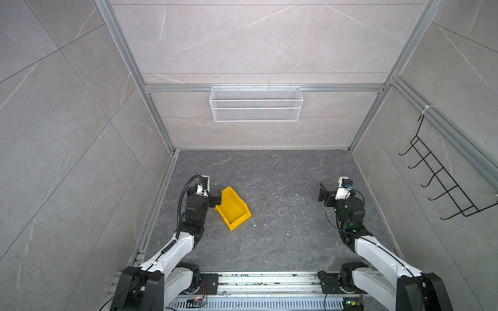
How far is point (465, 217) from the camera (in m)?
0.594
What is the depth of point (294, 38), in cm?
78.7
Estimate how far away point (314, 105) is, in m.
1.037
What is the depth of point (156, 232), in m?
0.891
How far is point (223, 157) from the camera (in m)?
1.198
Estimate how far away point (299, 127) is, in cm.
115.2
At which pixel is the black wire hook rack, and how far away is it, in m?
(465, 207), 0.599 m
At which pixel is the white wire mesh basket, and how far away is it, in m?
(225, 106), 0.904 m
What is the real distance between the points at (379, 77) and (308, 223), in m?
0.790
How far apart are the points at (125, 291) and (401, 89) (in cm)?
119.4
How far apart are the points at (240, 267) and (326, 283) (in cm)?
35.2
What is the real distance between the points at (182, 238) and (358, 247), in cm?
55.1
